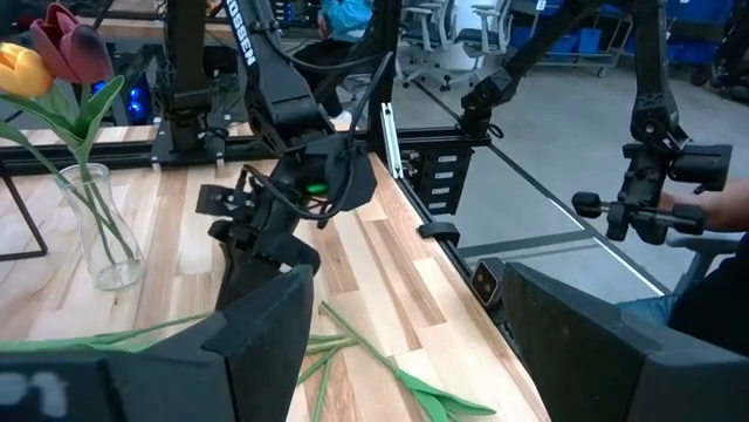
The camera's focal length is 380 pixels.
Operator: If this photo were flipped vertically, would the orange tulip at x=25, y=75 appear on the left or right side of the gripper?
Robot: left
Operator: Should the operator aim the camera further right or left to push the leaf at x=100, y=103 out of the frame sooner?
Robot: right
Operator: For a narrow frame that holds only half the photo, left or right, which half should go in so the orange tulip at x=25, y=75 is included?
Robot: left
